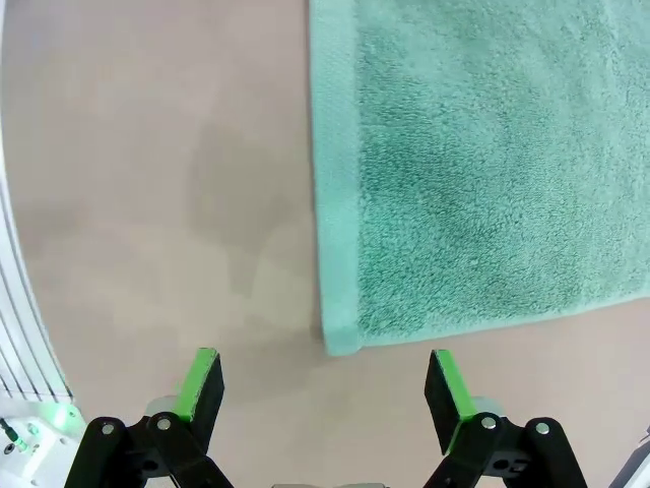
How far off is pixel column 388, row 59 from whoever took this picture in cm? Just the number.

13.9

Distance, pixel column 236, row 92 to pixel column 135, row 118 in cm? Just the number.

4.5

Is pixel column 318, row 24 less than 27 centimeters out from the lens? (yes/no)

Yes

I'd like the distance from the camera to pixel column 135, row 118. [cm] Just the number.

13.5

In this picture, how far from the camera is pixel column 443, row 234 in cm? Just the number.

16.9

